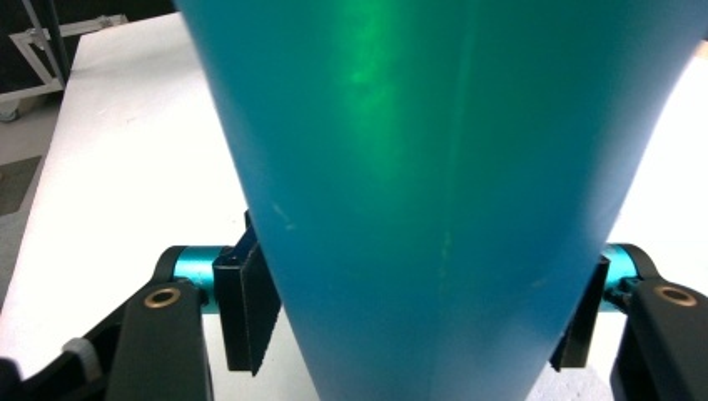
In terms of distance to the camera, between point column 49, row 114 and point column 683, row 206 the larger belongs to point column 49, row 114.
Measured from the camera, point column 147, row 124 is 29.6 centimetres away.
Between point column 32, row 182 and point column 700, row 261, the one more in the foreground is point column 700, row 261.
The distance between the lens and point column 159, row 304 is 6.3 centimetres.
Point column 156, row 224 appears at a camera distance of 21.3 centimetres.
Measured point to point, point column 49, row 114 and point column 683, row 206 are 242.9 centimetres apart.
